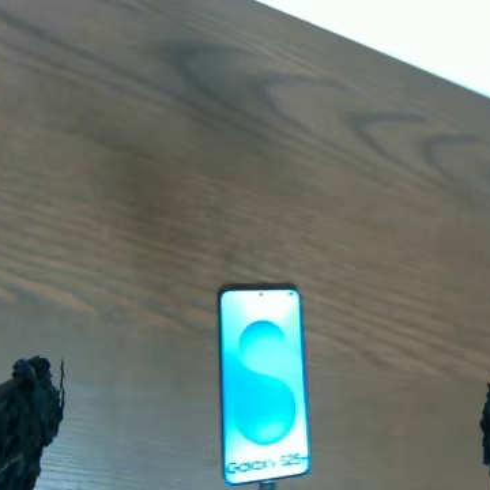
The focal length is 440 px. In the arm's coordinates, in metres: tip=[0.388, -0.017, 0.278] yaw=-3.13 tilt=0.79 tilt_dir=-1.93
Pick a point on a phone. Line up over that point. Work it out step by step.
Phone: pixel (263, 376)
Going straight down, the gripper lands at: (148, 375)
Offset right in the image ≈ 0.094 m
Offset up in the image ≈ 0.000 m
Image right, in the arm's axes = (cos(yaw), sin(yaw)) = (cos(-3.13), sin(-3.13)) = (-1.000, -0.012)
Image up, in the arm's axes = (-sin(yaw), cos(yaw)) = (0.012, -1.000)
Move = offset right × image right + offset up × image up = 0.094 × (-1.000, -0.012) + 0.000 × (0.012, -1.000) = (-0.094, -0.001) m
Goal = tip + move = (0.388, -0.017) + (-0.094, -0.001) = (0.294, -0.018) m
Distance to move = √((-0.094)² + (-0.001)²) = 0.094 m
Lined up before the move (within 0.02 m)? 0.094 ≥ 0.02, so no
